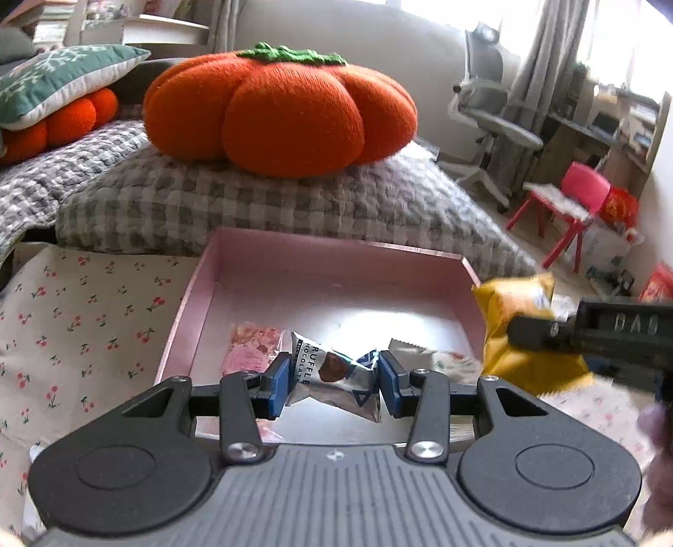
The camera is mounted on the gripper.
**Which is farther from the spot the photo was taken from, the spot at (276, 410) or the spot at (83, 259)?
[A] the spot at (276, 410)
[B] the spot at (83, 259)**
B

**Which is farther from the spot the photo was taken from, the spot at (245, 436) or the spot at (247, 138)?
[A] the spot at (247, 138)
[B] the spot at (245, 436)**
A

**Which is farther from the spot the photo was taken from, the spot at (452, 311) or the spot at (290, 130)?
[A] the spot at (290, 130)
[B] the spot at (452, 311)**
B

**What's the distance from my viewpoint to the spot at (185, 270)?
[A] 0.742 m
[B] 0.284 m
[C] 1.200 m
[D] 0.459 m**
B

